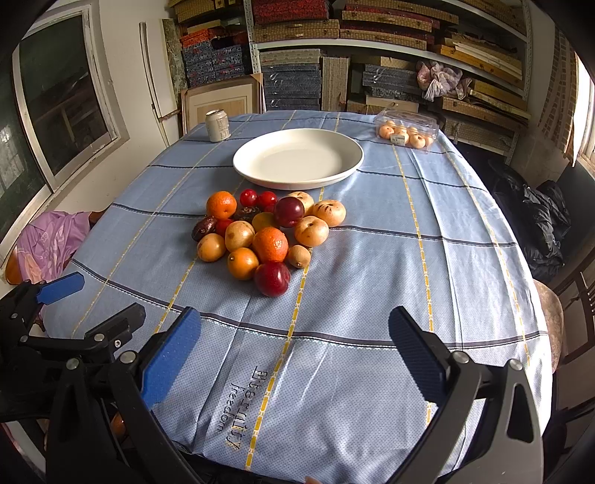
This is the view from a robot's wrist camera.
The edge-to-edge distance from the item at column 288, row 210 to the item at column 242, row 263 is 2.1 inches.
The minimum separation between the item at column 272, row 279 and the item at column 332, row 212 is 3.6 inches.
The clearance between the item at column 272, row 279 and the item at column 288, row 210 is 2.3 inches.
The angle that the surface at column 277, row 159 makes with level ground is 2°.
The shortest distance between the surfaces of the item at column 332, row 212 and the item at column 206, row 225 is 5.4 inches.
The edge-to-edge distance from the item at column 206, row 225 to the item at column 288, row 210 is 3.5 inches.
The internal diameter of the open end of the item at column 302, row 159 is 9.7 inches.
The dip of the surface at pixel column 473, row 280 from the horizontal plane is 0°.
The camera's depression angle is 47°.
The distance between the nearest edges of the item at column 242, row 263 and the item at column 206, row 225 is 2.7 inches.
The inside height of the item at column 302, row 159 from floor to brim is 1.3 inches.
